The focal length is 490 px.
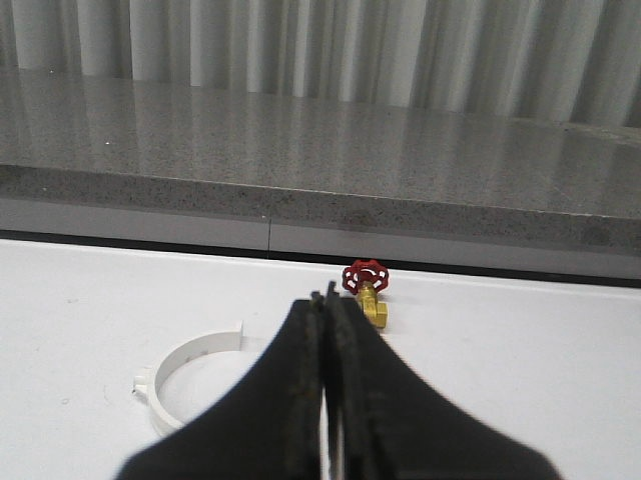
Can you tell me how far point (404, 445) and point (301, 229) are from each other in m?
0.543

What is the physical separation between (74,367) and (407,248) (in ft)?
1.251

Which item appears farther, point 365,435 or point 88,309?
point 88,309

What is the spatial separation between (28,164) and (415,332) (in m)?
0.472

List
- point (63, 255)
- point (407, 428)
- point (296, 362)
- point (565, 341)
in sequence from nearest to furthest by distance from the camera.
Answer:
point (407, 428) → point (296, 362) → point (565, 341) → point (63, 255)

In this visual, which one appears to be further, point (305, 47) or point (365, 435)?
point (305, 47)

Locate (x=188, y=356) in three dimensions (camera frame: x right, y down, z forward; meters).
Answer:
(-0.117, 0.123, 0.436)

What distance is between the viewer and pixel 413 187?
62.0cm

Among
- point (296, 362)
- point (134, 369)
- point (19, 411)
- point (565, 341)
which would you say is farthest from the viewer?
point (565, 341)

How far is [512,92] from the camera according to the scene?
1071mm

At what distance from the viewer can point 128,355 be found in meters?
0.435

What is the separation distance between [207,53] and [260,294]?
0.726 m

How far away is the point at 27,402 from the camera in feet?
1.235

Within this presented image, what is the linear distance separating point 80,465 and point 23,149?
43.4 centimetres

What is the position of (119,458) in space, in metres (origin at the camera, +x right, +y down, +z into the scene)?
(-0.138, 0.165, 0.340)

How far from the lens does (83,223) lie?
1.972ft

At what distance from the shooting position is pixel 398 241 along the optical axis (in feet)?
1.997

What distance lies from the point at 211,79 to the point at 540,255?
0.802 meters

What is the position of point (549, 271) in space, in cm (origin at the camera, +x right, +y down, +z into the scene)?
(29.2, 6.9, 63.4)

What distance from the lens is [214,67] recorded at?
43.22 inches

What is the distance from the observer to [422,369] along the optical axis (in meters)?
0.450

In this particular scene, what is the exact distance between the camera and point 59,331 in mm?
455

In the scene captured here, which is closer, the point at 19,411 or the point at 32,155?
the point at 19,411
